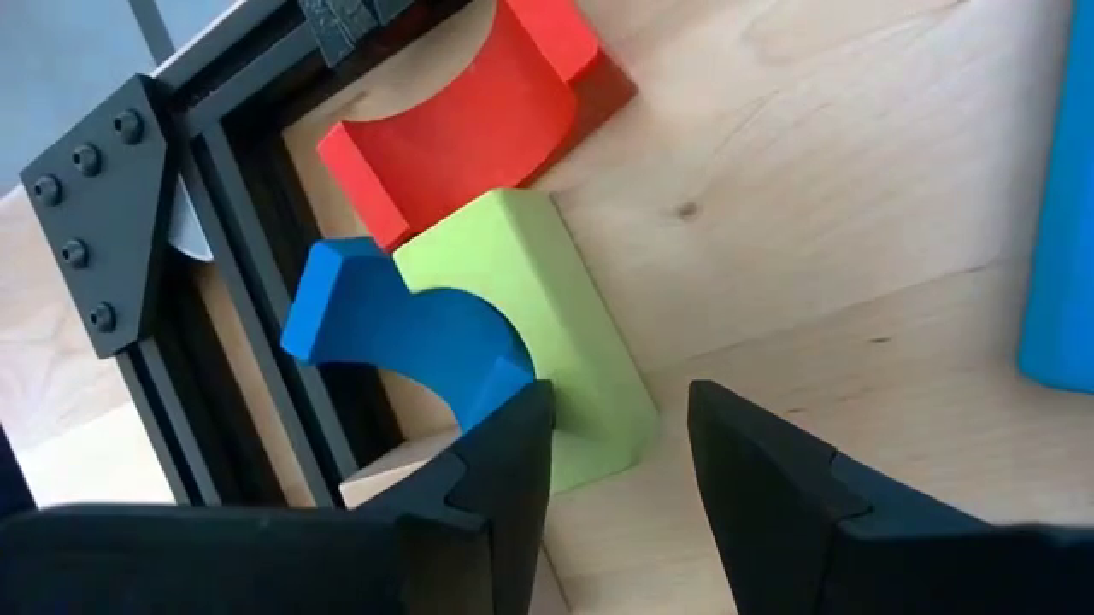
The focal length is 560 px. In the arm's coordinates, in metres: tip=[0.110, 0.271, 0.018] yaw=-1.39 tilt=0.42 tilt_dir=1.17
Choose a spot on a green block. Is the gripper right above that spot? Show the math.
Green block: pixel (547, 325)
Going straight down, the gripper lands at: (603, 409)
Error right in the image ~ -0.010 m
Error up in the image ~ 0.017 m
Image right, in the arm's axes = (cos(yaw), sin(yaw)) = (cos(-1.39), sin(-1.39)) = (0.180, -0.984)
Image up, in the arm's axes = (-sin(yaw), cos(yaw)) = (0.984, 0.180)
Move = error right * image right + error up * image up = -0.010 * (0.180, -0.984) + 0.017 * (0.984, 0.180) = (0.015, 0.013) m
Goal = tip + move = (0.110, 0.271) + (0.015, 0.013) = (0.125, 0.284) m
Length of the move = sqrt(0.015**2 + 0.013**2) = 0.01985 m
Lined up (within 0.02 m)? 0.01985 < 0.02, so yes
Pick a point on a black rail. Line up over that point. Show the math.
Black rail: pixel (236, 257)
Going straight down, the gripper lands at: (603, 409)
Error right in the image ~ -0.101 m
Error up in the image ~ 0.030 m
Image right, in the arm's axes = (cos(yaw), sin(yaw)) = (cos(-1.39), sin(-1.39)) = (0.180, -0.984)
Image up, in the arm's axes = (-sin(yaw), cos(yaw)) = (0.984, 0.180)
Move = error right * image right + error up * image up = -0.101 * (0.180, -0.984) + 0.030 * (0.984, 0.180) = (0.011, 0.105) m
Goal = tip + move = (0.110, 0.271) + (0.011, 0.105) = (0.121, 0.376) m
Length of the move = sqrt(0.011**2 + 0.105**2) = 0.106 m
Lined up already (within 0.02 m)? 0.106 >= 0.02, so no
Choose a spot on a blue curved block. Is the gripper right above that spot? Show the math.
Blue curved block: pixel (402, 325)
Going straight down, the gripper lands at: (603, 409)
Error right in the image ~ -0.048 m
Error up in the image ~ 0.014 m
Image right, in the arm's axes = (cos(yaw), sin(yaw)) = (cos(-1.39), sin(-1.39)) = (0.180, -0.984)
Image up, in the arm's axes = (-sin(yaw), cos(yaw)) = (0.984, 0.180)
Move = error right * image right + error up * image up = -0.048 * (0.180, -0.984) + 0.014 * (0.984, 0.180) = (0.005, 0.050) m
Goal = tip + move = (0.110, 0.271) + (0.005, 0.050) = (0.115, 0.321) m
Length of the move = sqrt(0.005**2 + 0.050**2) = 0.050 m
Lined up (within 0.02 m)? 0.050 >= 0.02, so no
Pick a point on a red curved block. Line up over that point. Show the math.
Red curved block: pixel (462, 118)
Going straight down, the gripper lands at: (603, 409)
Error right in the image ~ -0.038 m
Error up in the image ~ 0.062 m
Image right, in the arm's axes = (cos(yaw), sin(yaw)) = (cos(-1.39), sin(-1.39)) = (0.180, -0.984)
Image up, in the arm's axes = (-sin(yaw), cos(yaw)) = (0.984, 0.180)
Move = error right * image right + error up * image up = -0.038 * (0.180, -0.984) + 0.062 * (0.984, 0.180) = (0.054, 0.049) m
Goal = tip + move = (0.110, 0.271) + (0.054, 0.049) = (0.164, 0.320) m
Length of the move = sqrt(0.054**2 + 0.049**2) = 0.073 m
Lined up already (within 0.02 m)? 0.073 >= 0.02, so no
